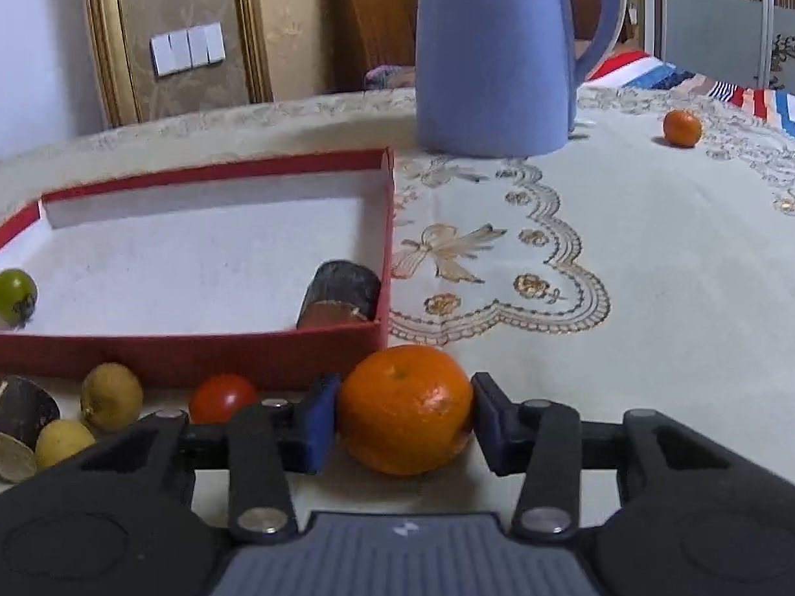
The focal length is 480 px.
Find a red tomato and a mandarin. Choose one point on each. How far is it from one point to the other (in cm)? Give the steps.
Red tomato: at (223, 398), depth ≈ 16.1 cm
Mandarin: at (405, 409), depth ≈ 11.7 cm
Difference across the image ≈ 6.6 cm
Depth difference = 16.1 − 11.7 = 4.4 cm
Total distance = √(difference across the image² + depth difference²) = √(6.6² + 4.4²) = 7.9 cm
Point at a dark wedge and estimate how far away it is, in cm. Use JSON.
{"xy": [17, 424], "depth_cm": 13.5}
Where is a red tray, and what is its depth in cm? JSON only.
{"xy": [146, 356], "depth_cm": 17.6}
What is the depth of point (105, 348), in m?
0.174
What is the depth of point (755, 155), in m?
0.402
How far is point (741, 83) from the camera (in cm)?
256.3
